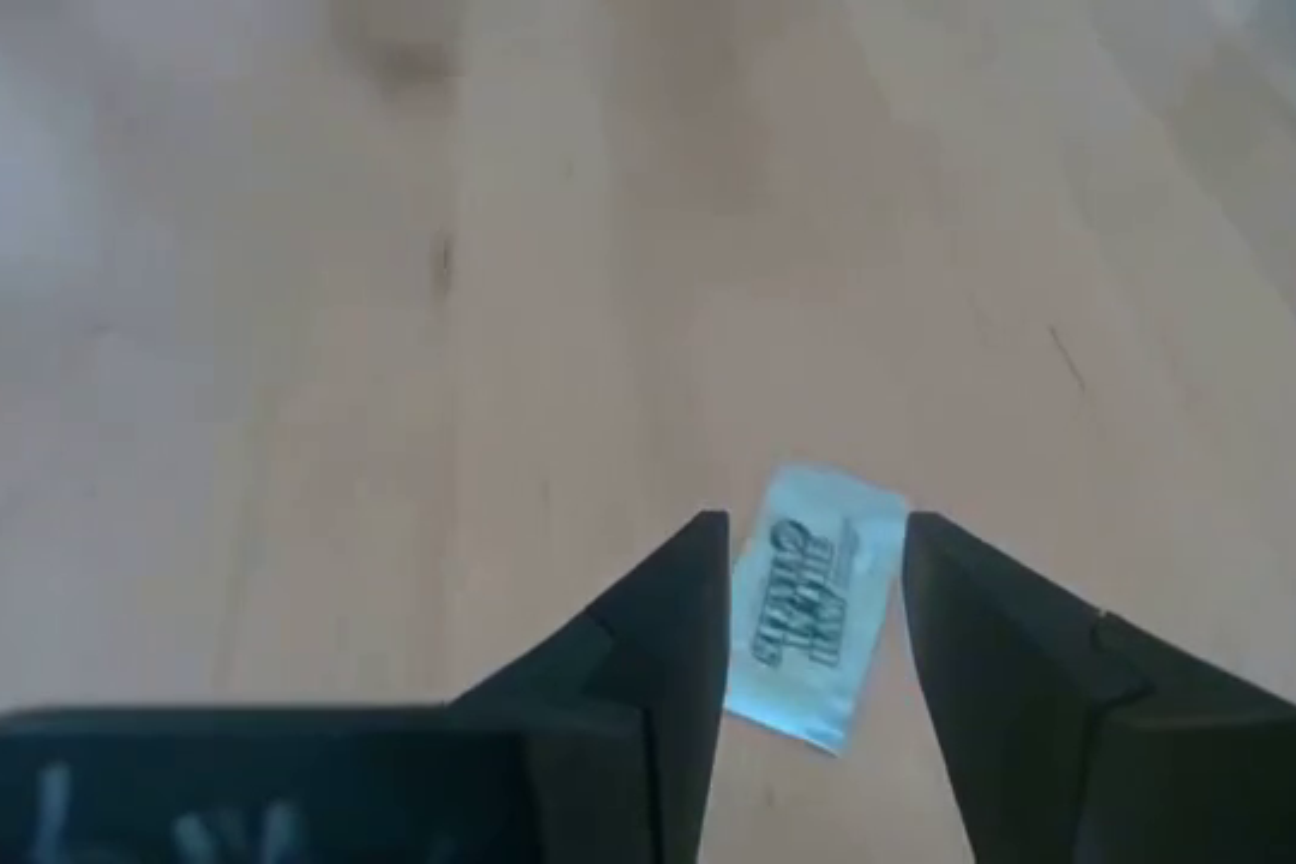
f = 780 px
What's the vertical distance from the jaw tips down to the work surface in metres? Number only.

0.065

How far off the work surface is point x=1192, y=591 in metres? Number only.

0.000

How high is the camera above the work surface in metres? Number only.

0.166

